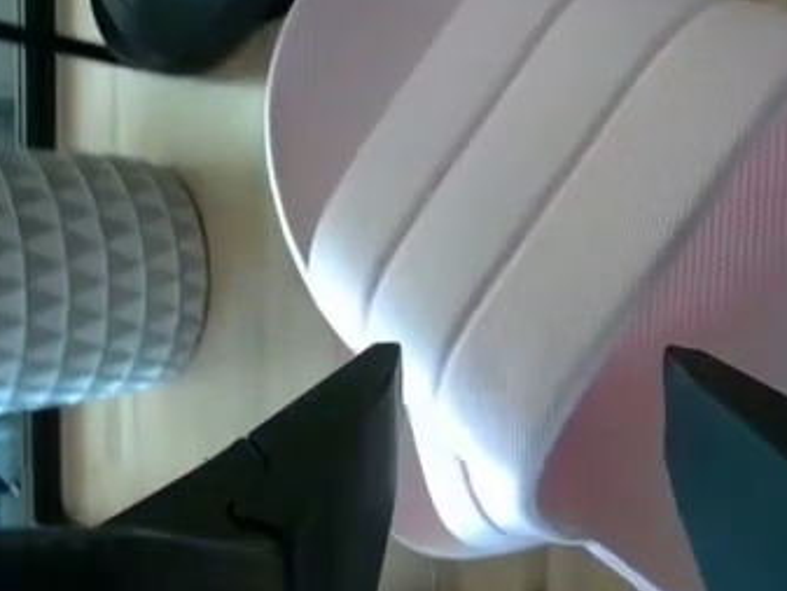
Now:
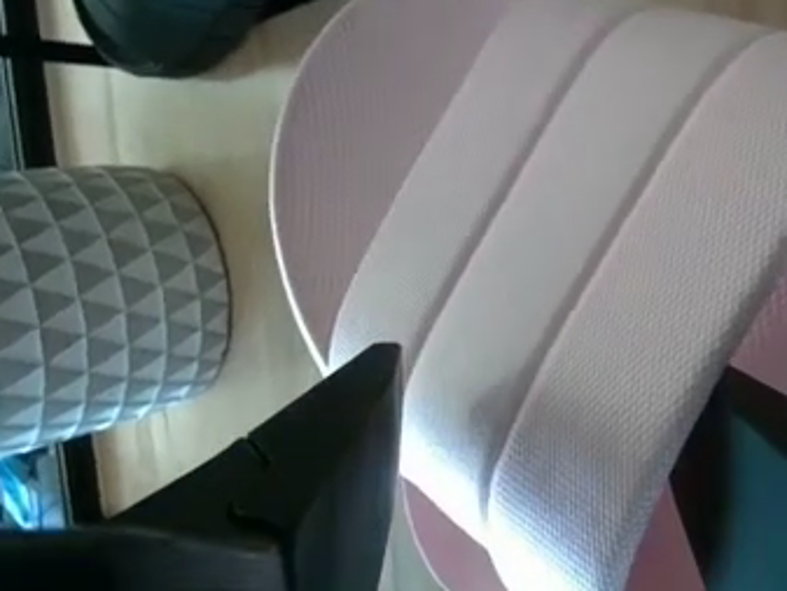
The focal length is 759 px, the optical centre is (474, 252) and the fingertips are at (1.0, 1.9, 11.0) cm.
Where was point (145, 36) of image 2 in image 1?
[153, 26]
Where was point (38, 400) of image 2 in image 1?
[16, 358]
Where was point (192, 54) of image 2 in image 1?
[195, 48]
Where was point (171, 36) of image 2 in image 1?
[177, 27]
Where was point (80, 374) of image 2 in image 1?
[58, 338]
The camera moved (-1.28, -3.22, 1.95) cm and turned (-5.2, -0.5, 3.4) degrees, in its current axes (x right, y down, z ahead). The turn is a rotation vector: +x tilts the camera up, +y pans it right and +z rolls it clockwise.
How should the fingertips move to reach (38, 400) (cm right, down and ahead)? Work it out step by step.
In image 1: (16, 358)
Lens distortion: small
Corrected for the turn = (16, 358) rotated by (5.2, 0.5, -3.4) degrees = (34, 314)
Shift in y = 314 - 400 = -86 px
Pixels from centre = 314 - 252 = 62 px
Depth = (focal length * move down - pixels from centre * move ahead) / shift = (759 * (-3.22) - 62 * 1.95) / (-86) = (-2443.98 - 120.9) / (-86) = -2564.88 / (-86) = 29.8 cm
Right of the camera ~ -17.3 cm
Down from the camera ~ 5.9 cm
Offset = (right, down, depth) - fingertips = (-17.3, 5.9, 29.8) - (1.0, 1.9, 11.0) = (-18.3, 4.0, 18.8) cm
Between the fingers? no
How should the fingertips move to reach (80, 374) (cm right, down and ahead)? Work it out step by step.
In image 1: (58, 338)
Lens distortion: small
Corrected for the turn = (58, 338) rotated by (5.2, 0.5, -3.4) degrees = (73, 293)
Shift in y = 293 - 374 = -81 px
Pixels from centre = 293 - 252 = 41 px
Depth = (focal length * move down - pixels from centre * move ahead) / shift = (759 * (-3.22) - 41 * 1.95) / (-81) = (-2443.98 - 79.95) / (-81) = -2523.93 / (-81) = 31.2 cm
Right of the camera ~ -16.4 cm
Down from the camera ~ 5.1 cm
Offset = (right, down, depth) - fingertips = (-16.4, 5.1, 31.2) - (1.0, 1.9, 11.0) = (-17.4, 3.2, 20.2) cm
Between the fingers? no
